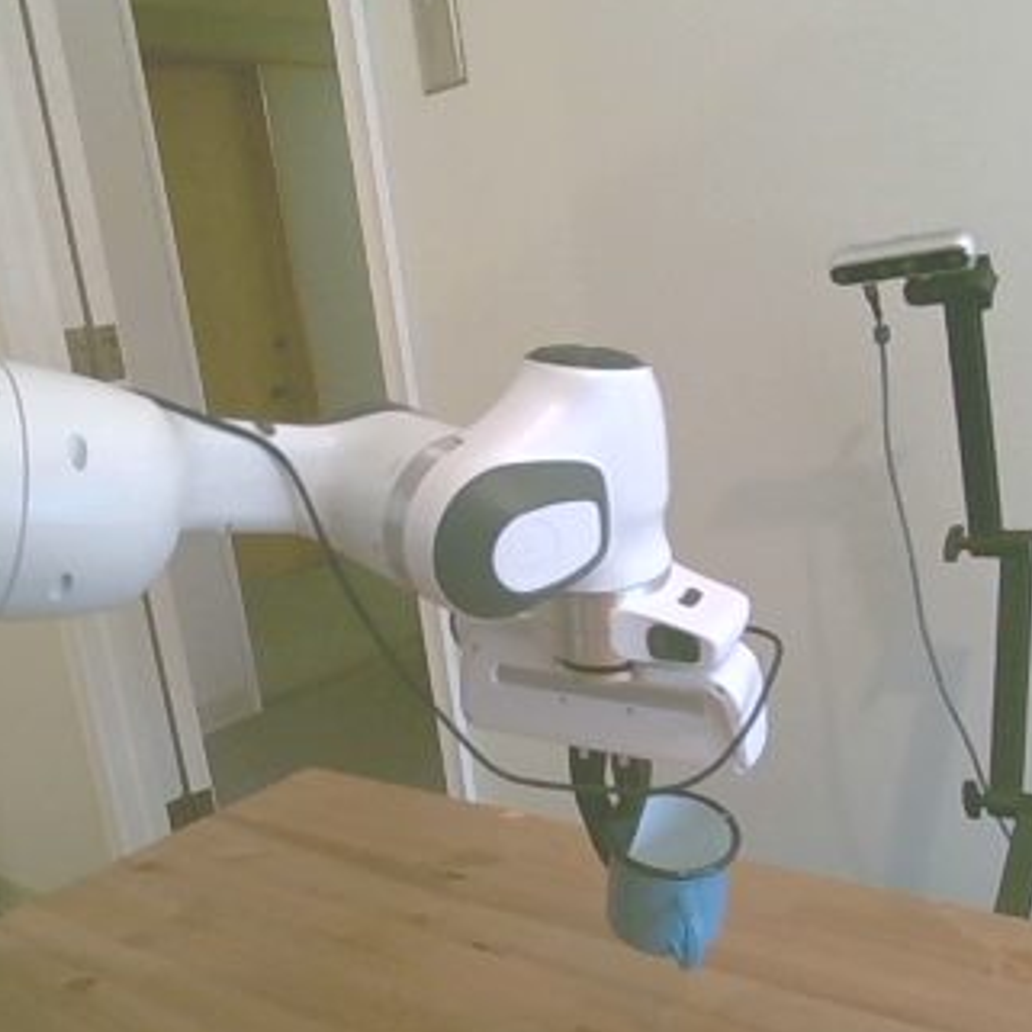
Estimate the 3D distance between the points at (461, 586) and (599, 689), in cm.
16.9
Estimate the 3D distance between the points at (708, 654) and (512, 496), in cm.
15.9
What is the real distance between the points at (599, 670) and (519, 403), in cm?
17.6
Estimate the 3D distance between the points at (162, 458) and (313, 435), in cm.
19.5
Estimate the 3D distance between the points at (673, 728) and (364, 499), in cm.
23.5
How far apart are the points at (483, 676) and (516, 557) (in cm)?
18.6
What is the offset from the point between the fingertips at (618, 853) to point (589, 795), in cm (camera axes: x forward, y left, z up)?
-2.5, 2.1, 4.2
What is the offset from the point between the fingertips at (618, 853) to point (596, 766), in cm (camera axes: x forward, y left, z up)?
-3.9, 1.8, 6.3
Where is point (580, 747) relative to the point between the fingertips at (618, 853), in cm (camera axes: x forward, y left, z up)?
-4.0, 2.9, 7.5
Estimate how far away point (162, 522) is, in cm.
51.8
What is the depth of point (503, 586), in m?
0.647
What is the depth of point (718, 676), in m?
0.726
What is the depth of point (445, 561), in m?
0.640
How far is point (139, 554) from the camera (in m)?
0.514
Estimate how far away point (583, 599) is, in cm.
72.4
